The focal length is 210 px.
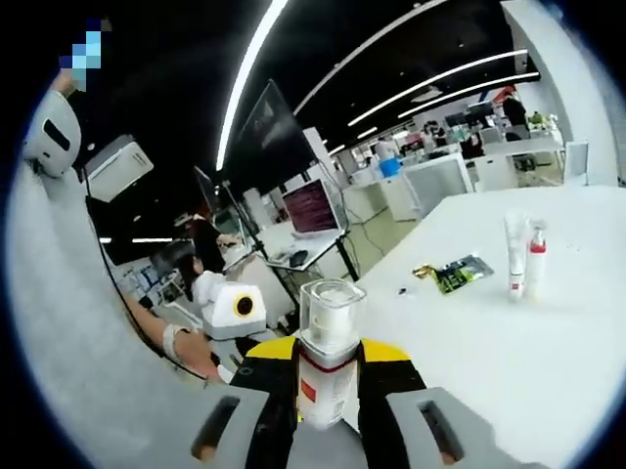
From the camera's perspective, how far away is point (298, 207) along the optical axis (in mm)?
976

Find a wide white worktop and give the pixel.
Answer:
(548,352)

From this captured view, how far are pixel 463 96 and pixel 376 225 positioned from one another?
193.69 inches

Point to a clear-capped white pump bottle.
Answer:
(328,357)

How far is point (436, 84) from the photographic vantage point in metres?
3.740

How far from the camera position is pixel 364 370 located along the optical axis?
0.244 ft

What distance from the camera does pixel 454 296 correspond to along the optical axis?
0.418 m

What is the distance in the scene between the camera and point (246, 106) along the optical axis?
256.1 cm

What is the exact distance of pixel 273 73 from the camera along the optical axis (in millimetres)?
2048

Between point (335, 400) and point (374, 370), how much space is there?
0.053 metres

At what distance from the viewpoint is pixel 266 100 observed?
586 millimetres

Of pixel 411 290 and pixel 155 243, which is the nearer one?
pixel 411 290

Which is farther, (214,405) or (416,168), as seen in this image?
(416,168)

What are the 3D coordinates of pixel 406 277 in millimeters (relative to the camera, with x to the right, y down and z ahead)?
(245, 100, 591)

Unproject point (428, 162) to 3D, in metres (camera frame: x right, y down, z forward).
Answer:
(0.606, -0.486, 1.038)

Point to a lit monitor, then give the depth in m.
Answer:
(311, 206), 0.898 m

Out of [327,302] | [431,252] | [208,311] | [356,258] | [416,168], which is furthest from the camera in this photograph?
[356,258]

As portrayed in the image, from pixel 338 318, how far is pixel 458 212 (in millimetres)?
957

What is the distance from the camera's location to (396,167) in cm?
282.3

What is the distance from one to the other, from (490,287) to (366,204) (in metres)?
3.703
